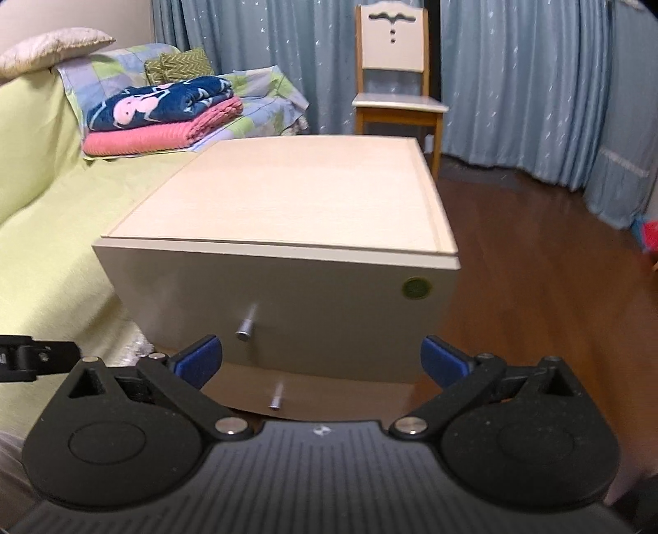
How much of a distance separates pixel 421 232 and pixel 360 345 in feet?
0.436

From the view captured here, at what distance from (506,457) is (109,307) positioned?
621 millimetres

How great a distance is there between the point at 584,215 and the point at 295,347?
168.3cm

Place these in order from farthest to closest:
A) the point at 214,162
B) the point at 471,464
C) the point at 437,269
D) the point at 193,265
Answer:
the point at 214,162, the point at 193,265, the point at 437,269, the point at 471,464

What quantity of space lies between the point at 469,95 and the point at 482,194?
0.508 metres

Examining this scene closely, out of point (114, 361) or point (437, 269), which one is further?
point (114, 361)

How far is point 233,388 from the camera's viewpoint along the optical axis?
44.0cm

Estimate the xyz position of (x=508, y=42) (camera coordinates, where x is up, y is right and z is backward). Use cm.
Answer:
(106.7, 90.0, -101.8)

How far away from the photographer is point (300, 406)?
0.427 metres

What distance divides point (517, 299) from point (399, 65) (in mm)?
1017

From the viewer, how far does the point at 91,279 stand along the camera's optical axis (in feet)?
1.422

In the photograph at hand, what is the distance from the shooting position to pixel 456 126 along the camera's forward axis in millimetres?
1396

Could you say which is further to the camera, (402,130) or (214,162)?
(402,130)

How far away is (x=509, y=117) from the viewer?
50.69 inches

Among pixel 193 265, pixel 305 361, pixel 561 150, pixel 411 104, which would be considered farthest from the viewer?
pixel 561 150

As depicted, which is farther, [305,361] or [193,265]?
[305,361]

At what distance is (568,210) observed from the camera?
122.9 centimetres

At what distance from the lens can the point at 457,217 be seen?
3.920ft

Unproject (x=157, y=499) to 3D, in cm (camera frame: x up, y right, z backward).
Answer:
(-3.8, -2.6, -3.3)

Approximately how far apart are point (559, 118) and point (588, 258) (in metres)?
0.791

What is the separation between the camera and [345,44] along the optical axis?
118.0cm

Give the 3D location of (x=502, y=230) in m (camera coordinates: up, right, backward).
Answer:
(0.128, 0.726, -1.109)

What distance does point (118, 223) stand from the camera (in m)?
0.330
